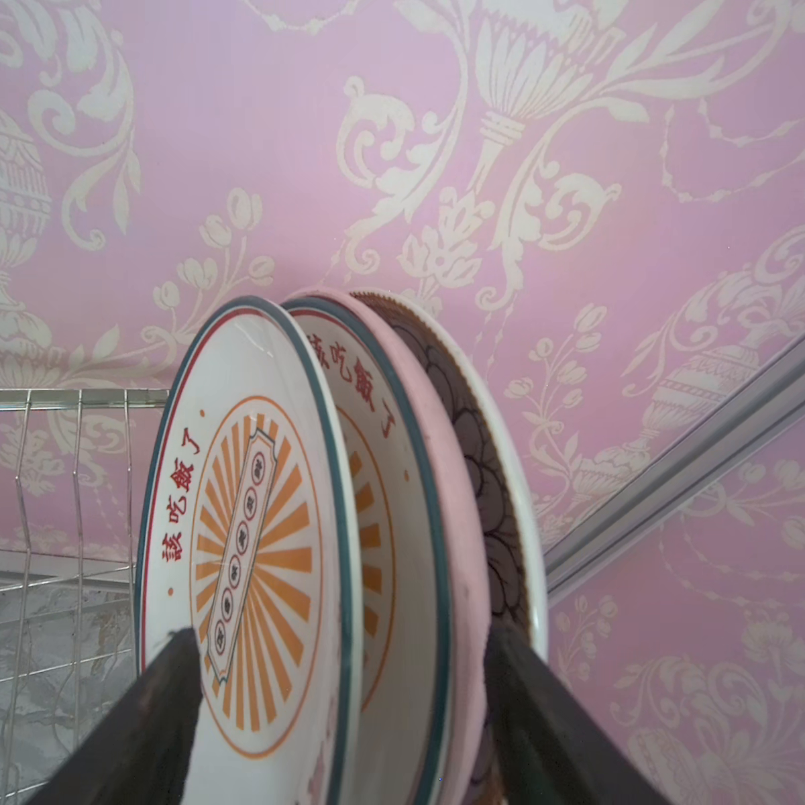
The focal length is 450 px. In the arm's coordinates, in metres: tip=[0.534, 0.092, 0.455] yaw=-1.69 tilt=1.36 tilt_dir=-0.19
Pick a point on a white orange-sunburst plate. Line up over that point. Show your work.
White orange-sunburst plate: at (246, 555)
Spot straight below the gripper: (326, 666)
Gap right in the picture ≈ -0.015 m
Gap up in the picture ≈ 0.065 m
Picture right, in the arm's axes = (cos(yaw), sin(yaw)) = (cos(-1.69), sin(-1.69)) = (-0.119, -0.993)
Picture up, in the arm's axes = (-sin(yaw), cos(yaw)) = (0.993, -0.119)
Move = gap right * picture right + gap up * picture up = -0.015 * (-0.119, -0.993) + 0.065 * (0.993, -0.119) = (0.066, 0.007) m
Goal = tip + move = (0.534, 0.092) + (0.066, 0.007) = (0.600, 0.099) m
Length of the move = sqrt(0.066^2 + 0.007^2) = 0.066 m
Lined up before the move (within 0.02 m)? 0.066 >= 0.02, so no
